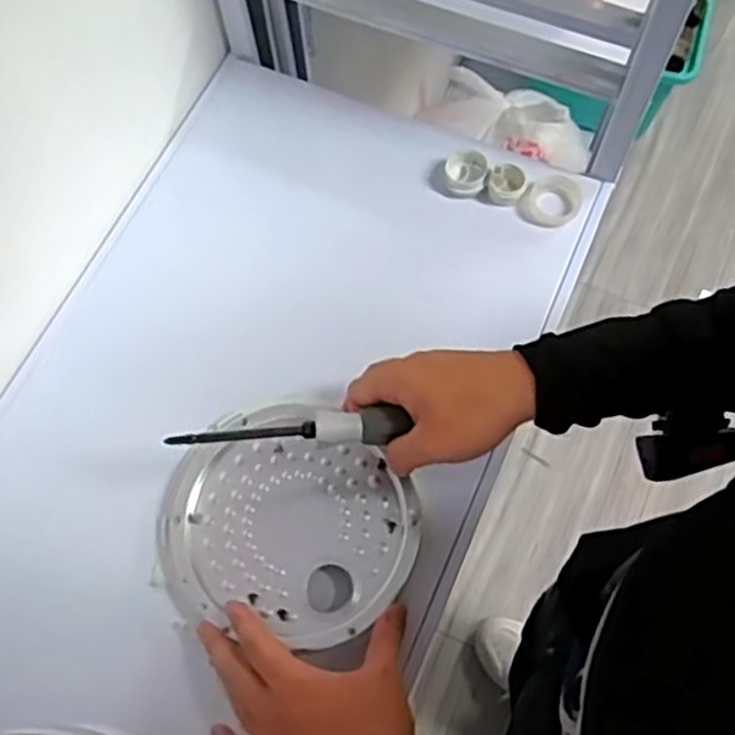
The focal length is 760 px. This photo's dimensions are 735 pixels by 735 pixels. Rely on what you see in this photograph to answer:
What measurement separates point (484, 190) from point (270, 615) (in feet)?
1.342

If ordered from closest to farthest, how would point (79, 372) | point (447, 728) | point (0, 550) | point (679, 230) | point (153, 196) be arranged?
point (0, 550)
point (79, 372)
point (153, 196)
point (447, 728)
point (679, 230)

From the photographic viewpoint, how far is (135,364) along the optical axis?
2.189ft

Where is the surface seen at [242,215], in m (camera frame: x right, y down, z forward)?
(-0.120, -0.145, 0.731)

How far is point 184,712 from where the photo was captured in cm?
55.0

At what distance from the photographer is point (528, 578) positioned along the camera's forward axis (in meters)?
1.468

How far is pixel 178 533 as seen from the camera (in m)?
0.574

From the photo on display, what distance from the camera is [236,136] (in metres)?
0.751

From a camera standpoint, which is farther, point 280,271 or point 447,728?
point 447,728

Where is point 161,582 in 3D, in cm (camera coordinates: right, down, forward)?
(-15.8, 16.4, 58.3)

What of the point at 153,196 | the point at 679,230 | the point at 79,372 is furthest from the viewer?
the point at 679,230

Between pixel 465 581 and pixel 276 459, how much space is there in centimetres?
95.7

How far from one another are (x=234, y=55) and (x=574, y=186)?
0.370m

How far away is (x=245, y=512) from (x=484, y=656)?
1.001 m

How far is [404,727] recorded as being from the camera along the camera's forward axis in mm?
468

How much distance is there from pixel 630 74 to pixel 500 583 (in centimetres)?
106.6

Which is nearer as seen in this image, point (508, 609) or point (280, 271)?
point (280, 271)

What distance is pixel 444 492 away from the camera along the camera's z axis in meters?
0.578

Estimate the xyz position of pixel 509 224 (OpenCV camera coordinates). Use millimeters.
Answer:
(130, -131, 700)

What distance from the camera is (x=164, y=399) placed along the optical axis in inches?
26.14

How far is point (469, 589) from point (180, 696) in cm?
97.5

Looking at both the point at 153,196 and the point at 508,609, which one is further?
the point at 508,609

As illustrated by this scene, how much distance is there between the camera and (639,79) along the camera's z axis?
617 millimetres
